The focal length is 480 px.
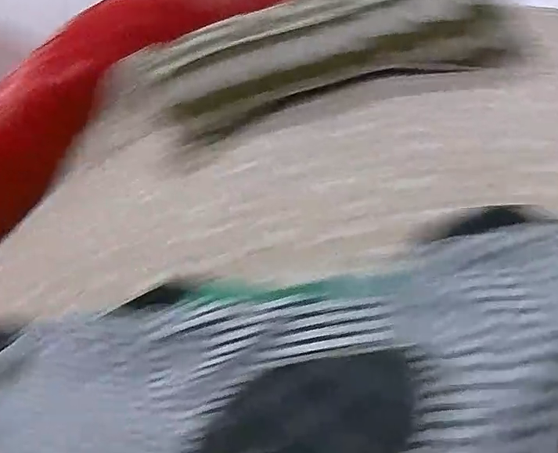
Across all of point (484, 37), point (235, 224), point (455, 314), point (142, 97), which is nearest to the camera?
point (455, 314)

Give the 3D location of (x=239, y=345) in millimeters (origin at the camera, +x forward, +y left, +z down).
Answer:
(216, 18, 55)

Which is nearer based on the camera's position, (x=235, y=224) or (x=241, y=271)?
(x=241, y=271)

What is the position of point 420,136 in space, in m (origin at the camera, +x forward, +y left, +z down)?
(0.359, -0.109, -0.073)

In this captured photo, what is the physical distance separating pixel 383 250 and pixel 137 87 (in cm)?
57.8

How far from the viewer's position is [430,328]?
0.548 ft

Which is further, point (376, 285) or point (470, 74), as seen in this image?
point (470, 74)

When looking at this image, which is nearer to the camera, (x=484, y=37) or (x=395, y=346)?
(x=395, y=346)

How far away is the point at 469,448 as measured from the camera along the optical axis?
12.7cm

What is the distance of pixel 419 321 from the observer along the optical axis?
0.569 feet

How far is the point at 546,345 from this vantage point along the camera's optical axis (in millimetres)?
133

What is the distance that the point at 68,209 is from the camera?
21.13 inches

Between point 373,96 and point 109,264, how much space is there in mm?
288

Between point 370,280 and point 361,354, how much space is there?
4.3 centimetres

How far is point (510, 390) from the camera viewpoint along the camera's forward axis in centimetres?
13.2

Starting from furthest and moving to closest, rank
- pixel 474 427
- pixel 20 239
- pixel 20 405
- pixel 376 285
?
pixel 20 239
pixel 20 405
pixel 376 285
pixel 474 427

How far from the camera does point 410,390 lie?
153 mm

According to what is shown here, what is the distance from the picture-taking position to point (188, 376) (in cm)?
21.6

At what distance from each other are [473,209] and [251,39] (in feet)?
1.004

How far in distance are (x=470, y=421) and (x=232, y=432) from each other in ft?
0.317

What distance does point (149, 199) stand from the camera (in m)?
0.455

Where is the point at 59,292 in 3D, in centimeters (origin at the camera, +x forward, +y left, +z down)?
(37.2, 18.3, 5.0)

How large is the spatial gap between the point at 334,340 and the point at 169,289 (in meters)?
0.120
